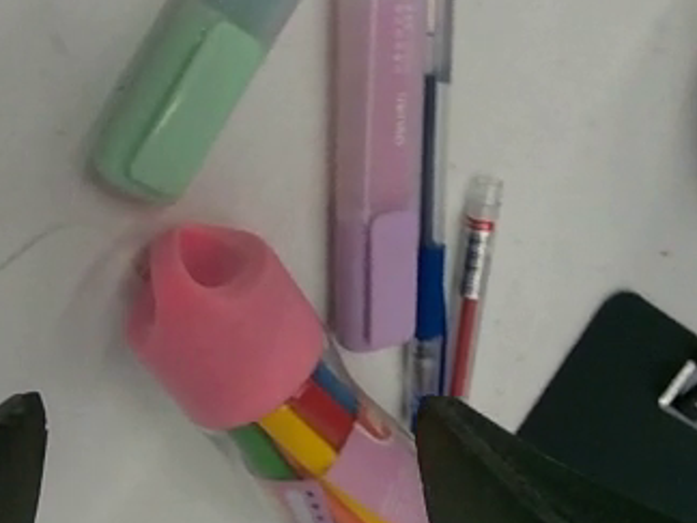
1. Point to the red pen, then give the depth in inches.
470,287, 10.5 inches
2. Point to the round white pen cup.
I can't see the round white pen cup here.
3. At which pixel can you see a blue pen, and how far away, in inches?
435,147, 9.4 inches
4. Where along the depth axis is the purple highlighter, counting from the camera?
8.7 inches
